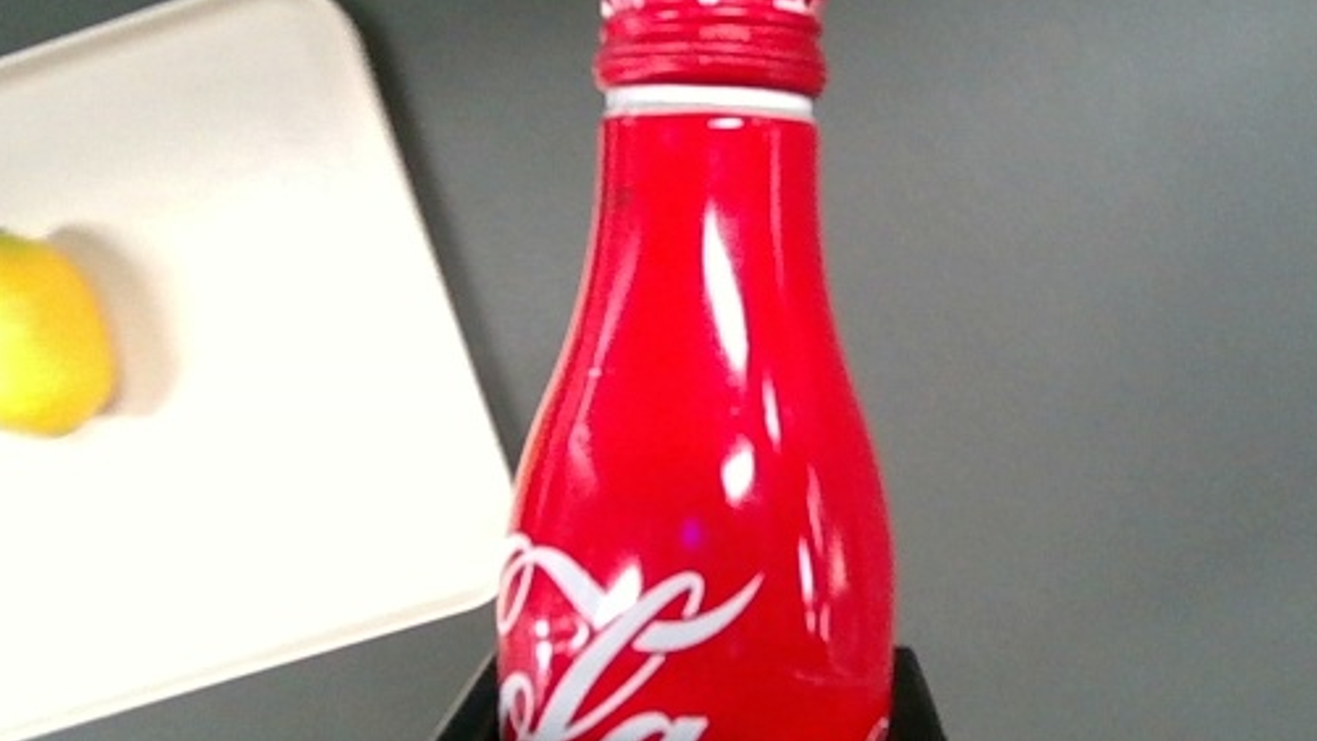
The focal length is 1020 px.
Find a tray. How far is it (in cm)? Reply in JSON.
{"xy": [295, 511], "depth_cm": 42.3}
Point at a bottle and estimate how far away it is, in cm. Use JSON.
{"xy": [703, 511], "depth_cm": 10.8}
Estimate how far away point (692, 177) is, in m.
0.11
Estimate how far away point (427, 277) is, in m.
0.41
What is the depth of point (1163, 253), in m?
0.41
